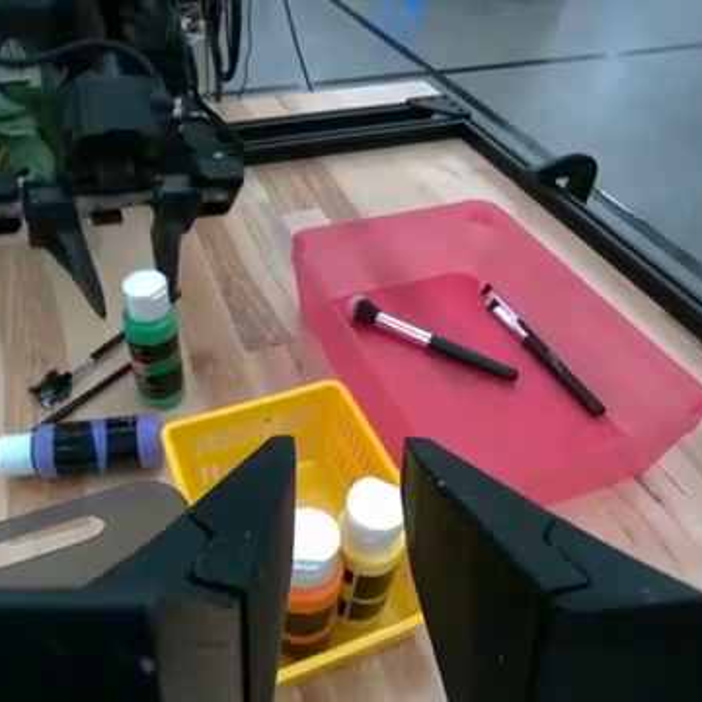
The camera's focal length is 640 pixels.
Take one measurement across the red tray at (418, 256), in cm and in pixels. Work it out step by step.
Actual span ≈ 27.3 cm
Opposite edges: (325, 226), (616, 480)
Span in pixels = √((616 - 325)² + (480 - 226)²) = 386 px
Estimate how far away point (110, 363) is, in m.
0.480
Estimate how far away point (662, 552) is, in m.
0.378
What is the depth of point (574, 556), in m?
0.065
